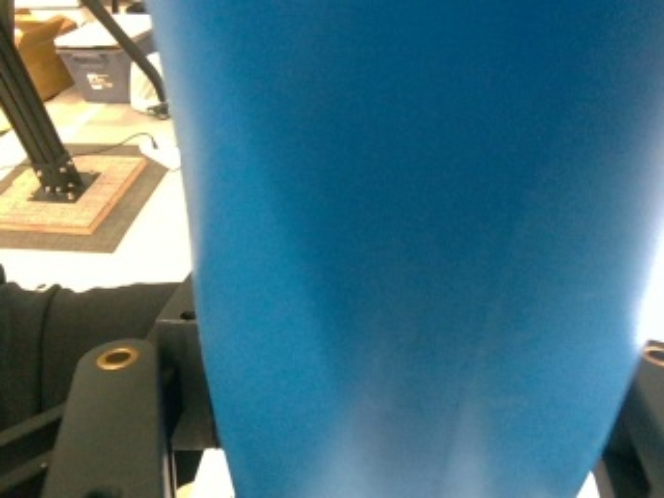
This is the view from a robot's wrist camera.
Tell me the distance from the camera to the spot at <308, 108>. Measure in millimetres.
40 millimetres
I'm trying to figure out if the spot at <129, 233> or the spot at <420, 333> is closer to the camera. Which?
the spot at <420, 333>
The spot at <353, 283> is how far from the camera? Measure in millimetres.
48 millimetres
